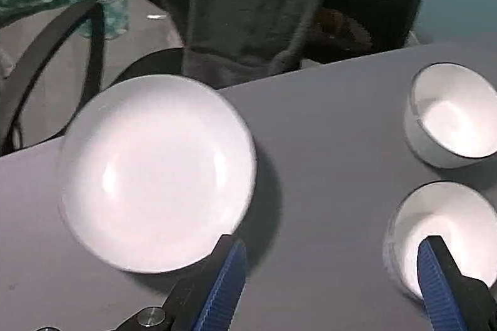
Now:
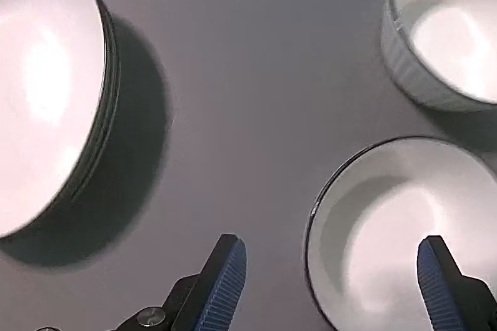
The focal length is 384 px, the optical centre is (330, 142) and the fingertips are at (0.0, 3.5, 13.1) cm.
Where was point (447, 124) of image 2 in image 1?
[452, 176]
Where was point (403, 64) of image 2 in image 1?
[422, 142]
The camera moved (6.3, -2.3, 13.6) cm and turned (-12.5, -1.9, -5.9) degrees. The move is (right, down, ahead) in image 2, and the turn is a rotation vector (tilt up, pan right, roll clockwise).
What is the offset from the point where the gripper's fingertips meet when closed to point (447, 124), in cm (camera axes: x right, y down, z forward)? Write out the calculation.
Match in image 1: (452, 176)
Lens distortion: too large to triangulate
Estimated depth ≈ 26.3 cm
Right of the camera ≈ 8.3 cm
Down from the camera ≈ -1.3 cm
Offset = (right, down, depth) − fingertips = (8.3, -1.3, 26.3) − (0.0, 3.5, 13.1) = (8.3, -4.8, 13.2) cm
If I closed now, would that point be between the fingertips? no
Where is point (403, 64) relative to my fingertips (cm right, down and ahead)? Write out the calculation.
Match in image 1: (422, 142)
Lens distortion: small
Corrected for the turn = (422, 142) rotated by (12.5, 1.9, 5.9) degrees = (442, 67)
Parallax in x = 442 − 403 = 39 px
Pixels from centre = 442 − 330 = 112 px
Depth = (focal length × move right − pixels from centre × move ahead) / parallax = (384 × 6.3 − 112 × 13.6) / 39 = (2419.2 − 1523.2) / 39 = 896 / 39 = 23.0 cm
Right of the camera ≈ 4.5 cm
Down from the camera ≈ -4.8 cm
Offset = (right, down, depth) − fingertips = (4.5, -4.8, 23.0) − (0.0, 3.5, 13.1) = (4.5, -8.3, 9.9) cm
If I closed now, would that point be between the fingertips? no
